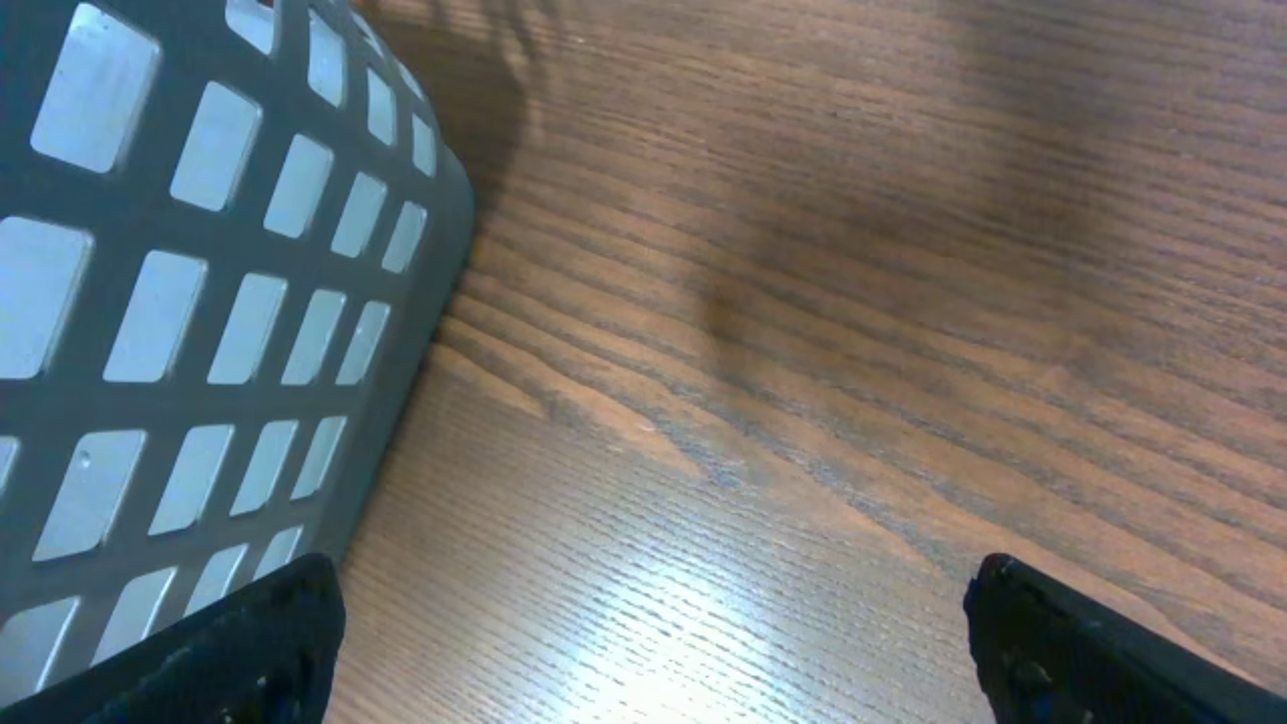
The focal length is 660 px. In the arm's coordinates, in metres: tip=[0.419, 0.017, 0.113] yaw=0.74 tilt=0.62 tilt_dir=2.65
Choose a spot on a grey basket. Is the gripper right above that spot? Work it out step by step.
Grey basket: at (238, 202)
Going straight down, the gripper lands at: (726, 513)
Offset right in the picture ≈ -0.080 m
Offset up in the picture ≈ 0.066 m
Picture right, in the arm's axes = (cos(yaw), sin(yaw)) = (cos(0.74), sin(0.74)) = (0.738, 0.674)
Picture up, in the arm's axes = (-sin(yaw), cos(yaw)) = (-0.674, 0.738)
Move = offset right × picture right + offset up × picture up = -0.080 × (0.738, 0.674) + 0.066 × (-0.674, 0.738) = (-0.104, -0.005) m
Goal = tip + move = (0.419, 0.017) + (-0.104, -0.005) = (0.315, 0.012) m
Distance to move = √((-0.104)² + (-0.005)²) = 0.104 m
Lined up (within 0.02 m)? 0.104 ≥ 0.02, so no
